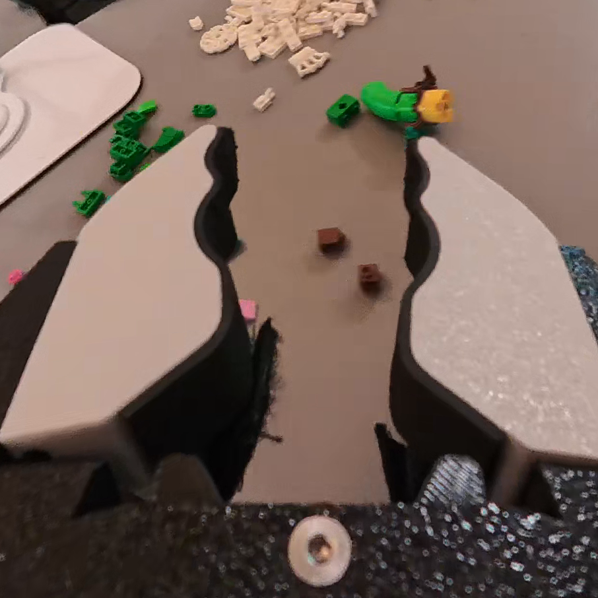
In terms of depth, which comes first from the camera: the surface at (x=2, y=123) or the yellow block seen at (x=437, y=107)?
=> Looks like the yellow block seen at (x=437, y=107).
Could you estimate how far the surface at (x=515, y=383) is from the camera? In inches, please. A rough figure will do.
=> It's 3 inches away.
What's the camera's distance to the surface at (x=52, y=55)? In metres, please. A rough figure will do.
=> 0.39 metres or so.
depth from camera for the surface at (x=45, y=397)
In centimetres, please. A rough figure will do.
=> I'd estimate 7 centimetres.
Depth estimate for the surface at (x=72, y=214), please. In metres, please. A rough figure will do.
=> Its depth is about 0.31 metres.
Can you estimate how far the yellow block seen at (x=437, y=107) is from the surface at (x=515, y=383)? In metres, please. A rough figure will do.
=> Best guess: 0.19 metres.
